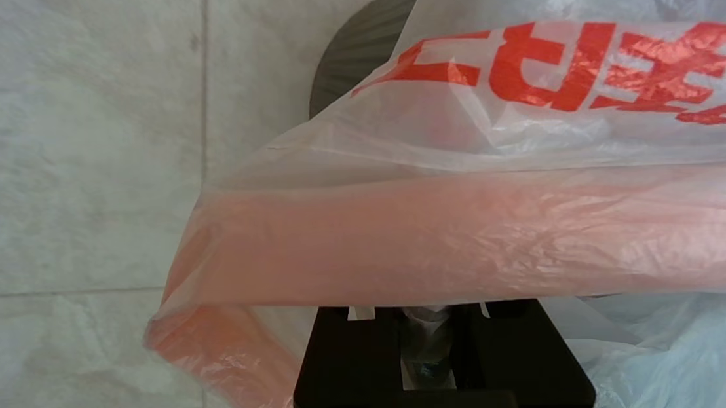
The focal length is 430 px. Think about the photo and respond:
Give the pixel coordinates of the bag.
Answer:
(475, 231)

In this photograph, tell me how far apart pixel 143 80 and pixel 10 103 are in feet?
0.272

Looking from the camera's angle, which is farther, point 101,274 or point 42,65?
point 101,274

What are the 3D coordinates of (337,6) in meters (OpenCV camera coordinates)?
(-0.019, -0.152, 0.330)

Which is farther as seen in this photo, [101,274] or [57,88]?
[101,274]

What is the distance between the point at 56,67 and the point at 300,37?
166 millimetres

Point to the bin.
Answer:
(357, 54)

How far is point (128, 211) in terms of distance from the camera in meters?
0.330

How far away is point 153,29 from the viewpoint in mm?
299

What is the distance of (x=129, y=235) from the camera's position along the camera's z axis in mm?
336

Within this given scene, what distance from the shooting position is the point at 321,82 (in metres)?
0.331

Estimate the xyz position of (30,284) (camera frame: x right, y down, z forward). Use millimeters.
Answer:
(-252, 61, 325)

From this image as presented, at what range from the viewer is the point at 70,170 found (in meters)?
0.310

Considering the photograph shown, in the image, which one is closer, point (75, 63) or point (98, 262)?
point (75, 63)

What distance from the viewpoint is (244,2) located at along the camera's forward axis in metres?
0.311

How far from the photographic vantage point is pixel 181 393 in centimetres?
39.1

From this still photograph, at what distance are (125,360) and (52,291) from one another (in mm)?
83

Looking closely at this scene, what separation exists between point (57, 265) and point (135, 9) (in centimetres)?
19.9

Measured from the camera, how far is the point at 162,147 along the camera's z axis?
1.063 feet
